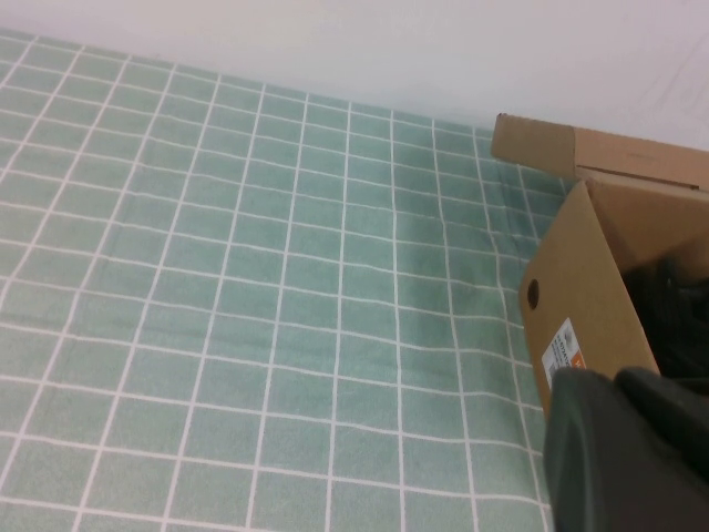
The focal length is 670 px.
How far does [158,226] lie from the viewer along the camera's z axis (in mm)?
541

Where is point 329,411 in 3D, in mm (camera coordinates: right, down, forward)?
(-14, 91, 451)

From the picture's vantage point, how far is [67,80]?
0.655 metres

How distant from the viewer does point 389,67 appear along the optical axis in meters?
0.697

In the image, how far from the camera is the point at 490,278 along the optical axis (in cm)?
57.4

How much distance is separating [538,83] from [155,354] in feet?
1.582

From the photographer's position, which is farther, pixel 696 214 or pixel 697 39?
pixel 697 39

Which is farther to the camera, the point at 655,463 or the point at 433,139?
the point at 433,139

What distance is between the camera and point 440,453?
1.459 ft

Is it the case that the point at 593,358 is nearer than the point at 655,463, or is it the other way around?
the point at 655,463

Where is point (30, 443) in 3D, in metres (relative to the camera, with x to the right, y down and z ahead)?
(-0.188, 0.099, 0.397)

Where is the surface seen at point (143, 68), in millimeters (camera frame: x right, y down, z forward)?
(-213, -214, 694)

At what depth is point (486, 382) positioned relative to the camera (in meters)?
0.493

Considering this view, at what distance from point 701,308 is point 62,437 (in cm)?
43.1

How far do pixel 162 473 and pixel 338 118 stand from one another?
0.425 metres

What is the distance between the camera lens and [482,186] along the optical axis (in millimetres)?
665

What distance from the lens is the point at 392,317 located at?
1.709 ft

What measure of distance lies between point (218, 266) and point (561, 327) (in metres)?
0.259

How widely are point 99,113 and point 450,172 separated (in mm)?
340

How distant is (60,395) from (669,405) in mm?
399

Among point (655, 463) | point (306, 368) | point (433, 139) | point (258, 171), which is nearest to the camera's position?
point (655, 463)

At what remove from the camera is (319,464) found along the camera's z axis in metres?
0.422

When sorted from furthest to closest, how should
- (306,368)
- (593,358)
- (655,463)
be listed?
(306,368) → (593,358) → (655,463)
